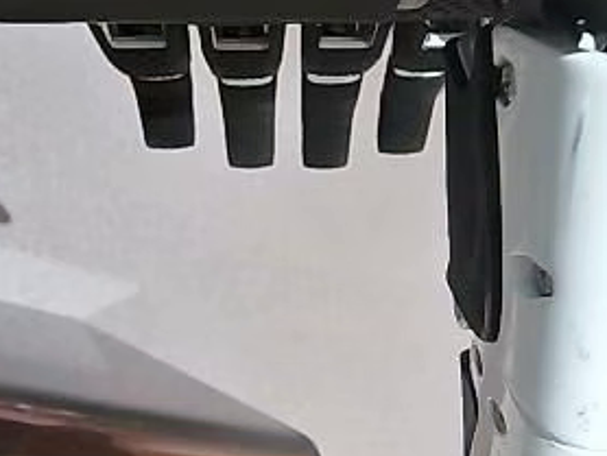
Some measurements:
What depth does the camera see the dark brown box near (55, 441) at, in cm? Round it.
31
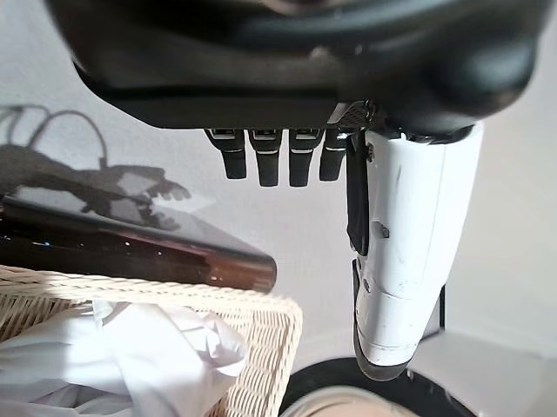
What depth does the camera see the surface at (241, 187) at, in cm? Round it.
74
